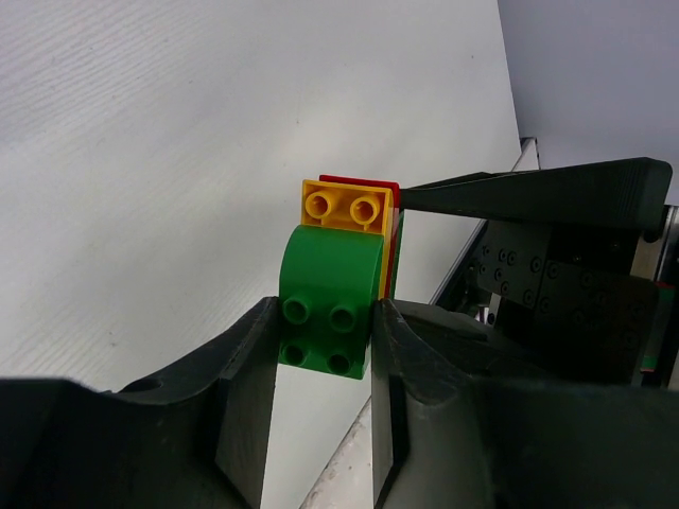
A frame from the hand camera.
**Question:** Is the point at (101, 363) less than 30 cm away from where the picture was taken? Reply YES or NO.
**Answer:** YES

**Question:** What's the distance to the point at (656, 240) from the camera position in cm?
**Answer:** roughly 13.6 cm

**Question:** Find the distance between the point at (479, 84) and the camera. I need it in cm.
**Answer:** roughly 53.3 cm

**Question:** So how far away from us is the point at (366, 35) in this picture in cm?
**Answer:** roughly 36.6 cm

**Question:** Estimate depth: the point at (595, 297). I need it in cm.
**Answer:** roughly 14.9 cm

